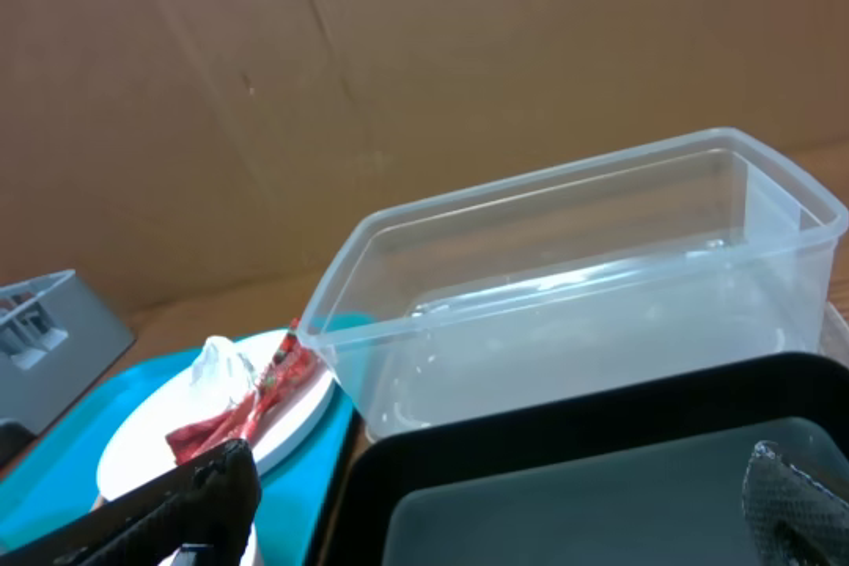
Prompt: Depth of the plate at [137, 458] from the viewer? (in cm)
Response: 39.0 centimeters.

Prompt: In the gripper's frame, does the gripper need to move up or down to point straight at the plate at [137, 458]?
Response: It's down in the gripper's frame.

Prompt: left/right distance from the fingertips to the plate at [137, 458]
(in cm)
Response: It comes to 28.0 centimeters left.

